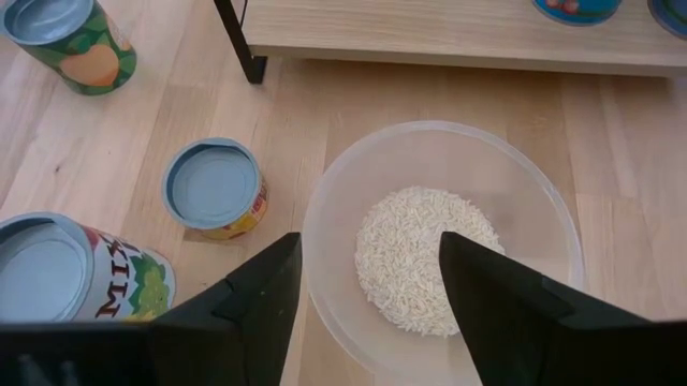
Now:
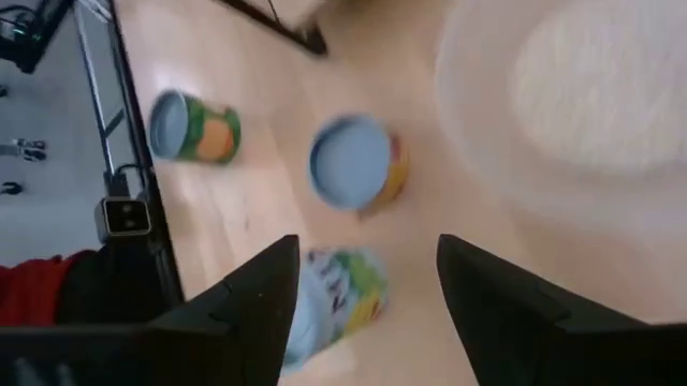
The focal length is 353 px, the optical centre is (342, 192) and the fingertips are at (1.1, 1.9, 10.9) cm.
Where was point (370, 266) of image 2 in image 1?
[165, 287]
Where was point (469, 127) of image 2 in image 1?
[323, 226]
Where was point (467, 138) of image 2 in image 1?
[316, 233]
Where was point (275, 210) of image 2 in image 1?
[106, 175]
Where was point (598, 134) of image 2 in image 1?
[396, 287]
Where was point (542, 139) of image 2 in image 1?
[363, 268]
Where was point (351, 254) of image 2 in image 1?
[157, 264]
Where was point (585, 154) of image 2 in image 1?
[381, 296]
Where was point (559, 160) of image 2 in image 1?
[364, 290]
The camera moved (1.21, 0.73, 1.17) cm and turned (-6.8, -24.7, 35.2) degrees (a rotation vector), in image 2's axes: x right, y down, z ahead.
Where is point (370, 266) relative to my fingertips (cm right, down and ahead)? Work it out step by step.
Match in image 1: (165, 287)
Lens distortion: small, but the point shifts too little to triangulate reliably
Depth ~ 23.9 cm
Right of the camera = (x - centre x) * depth / focal length = (370 - 342) * 23.9 / 353 = 1.9 cm
Down from the camera = (y - centre y) * depth / focal length = (266 - 192) * 23.9 / 353 = 5.0 cm
From the fingertips = (right, down, depth) - fingertips = (1.9, 5.0, 23.9) - (1.1, 1.9, 10.9) = (0.8, 3.1, 13.0) cm
Between the fingers? no
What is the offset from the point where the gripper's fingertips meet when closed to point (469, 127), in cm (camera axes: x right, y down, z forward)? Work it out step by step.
Match in image 1: (323, 226)
Lens distortion: small, but the point shifts too little to triangulate reliably
Depth ~ 18.3 cm
Right of the camera = (x - centre x) * depth / focal length = (469 - 342) * 18.3 / 353 = 6.6 cm
Down from the camera = (y - centre y) * depth / focal length = (127 - 192) * 18.3 / 353 = -3.4 cm
From the fingertips = (right, down, depth) - fingertips = (6.6, -3.4, 18.3) - (1.1, 1.9, 10.9) = (5.5, -5.3, 7.4) cm
Between the fingers? no
